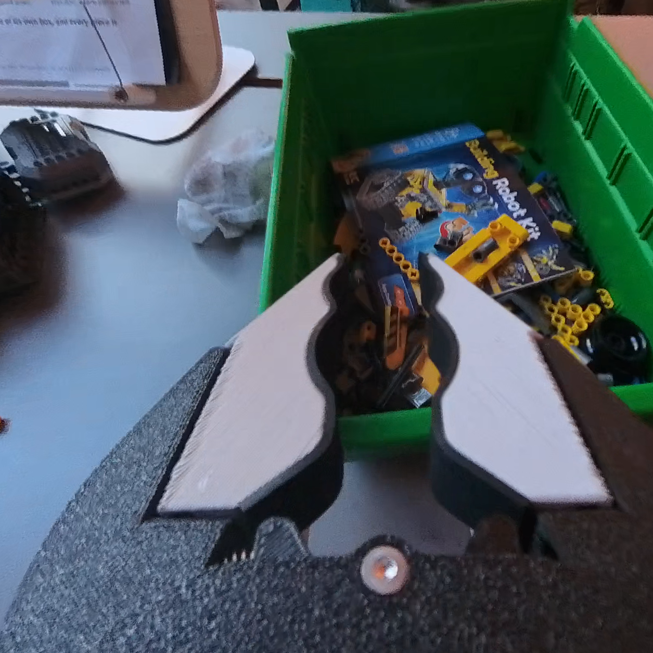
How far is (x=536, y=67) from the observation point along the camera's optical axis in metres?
0.303

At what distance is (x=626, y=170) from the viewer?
22.1 centimetres

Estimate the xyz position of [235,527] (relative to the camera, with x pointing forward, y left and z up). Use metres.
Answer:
(0.066, 0.012, -0.029)

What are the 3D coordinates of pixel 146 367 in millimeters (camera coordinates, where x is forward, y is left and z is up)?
(305, 116, -25)

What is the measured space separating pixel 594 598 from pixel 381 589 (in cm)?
2.5

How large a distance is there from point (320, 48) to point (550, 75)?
0.603ft

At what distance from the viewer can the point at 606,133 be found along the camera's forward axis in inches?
9.33

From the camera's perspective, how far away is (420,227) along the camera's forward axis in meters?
0.276

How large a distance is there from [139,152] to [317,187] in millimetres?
244

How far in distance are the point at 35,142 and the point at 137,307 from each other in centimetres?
19.8

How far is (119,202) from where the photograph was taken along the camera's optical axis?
401 mm

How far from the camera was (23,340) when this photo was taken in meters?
0.338

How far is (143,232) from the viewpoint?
0.374 meters

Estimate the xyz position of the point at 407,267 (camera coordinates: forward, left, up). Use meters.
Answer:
(0.264, -0.055, 0.039)

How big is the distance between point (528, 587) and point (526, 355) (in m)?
0.049

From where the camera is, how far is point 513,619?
0.153ft

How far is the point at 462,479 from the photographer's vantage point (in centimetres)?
6.9

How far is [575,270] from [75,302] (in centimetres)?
35.6
